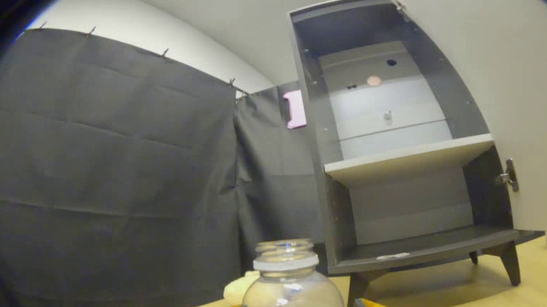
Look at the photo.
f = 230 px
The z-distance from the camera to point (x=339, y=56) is 0.88 m.
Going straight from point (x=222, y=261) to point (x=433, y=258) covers 0.99 m.
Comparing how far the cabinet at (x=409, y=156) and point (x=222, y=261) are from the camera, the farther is point (x=222, y=261).
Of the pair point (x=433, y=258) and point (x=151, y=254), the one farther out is point (x=151, y=254).
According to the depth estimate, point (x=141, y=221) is 0.84 m from the camera.
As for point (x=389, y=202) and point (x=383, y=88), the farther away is point (x=383, y=88).
